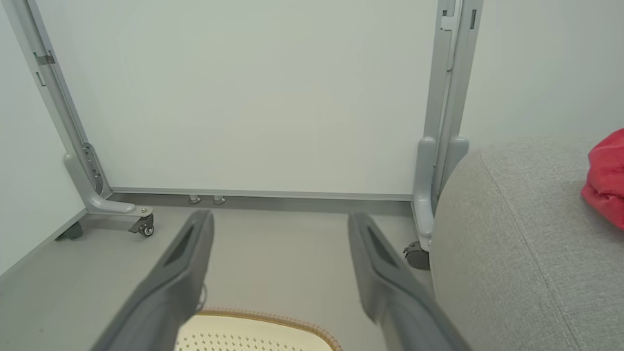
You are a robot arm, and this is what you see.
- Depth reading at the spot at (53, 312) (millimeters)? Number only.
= 689
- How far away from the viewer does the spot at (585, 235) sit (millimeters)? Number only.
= 331
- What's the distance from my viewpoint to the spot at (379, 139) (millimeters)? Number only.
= 853
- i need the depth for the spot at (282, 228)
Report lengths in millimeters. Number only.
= 931
